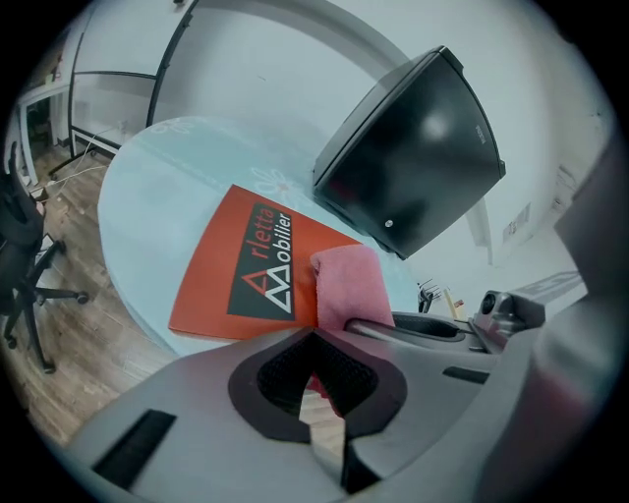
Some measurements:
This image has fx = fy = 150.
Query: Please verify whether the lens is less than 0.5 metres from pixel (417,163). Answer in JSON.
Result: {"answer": true}
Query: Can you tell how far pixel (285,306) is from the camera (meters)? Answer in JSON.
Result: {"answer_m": 0.114}
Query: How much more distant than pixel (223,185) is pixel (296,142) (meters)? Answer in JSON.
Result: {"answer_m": 0.493}
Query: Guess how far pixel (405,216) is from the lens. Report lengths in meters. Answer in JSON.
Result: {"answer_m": 0.350}
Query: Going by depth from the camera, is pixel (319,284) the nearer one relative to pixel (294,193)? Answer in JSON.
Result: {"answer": true}
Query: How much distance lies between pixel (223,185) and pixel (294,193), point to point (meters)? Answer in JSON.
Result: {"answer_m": 0.158}
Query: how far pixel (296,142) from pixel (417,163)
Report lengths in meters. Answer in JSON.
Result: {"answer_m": 0.677}
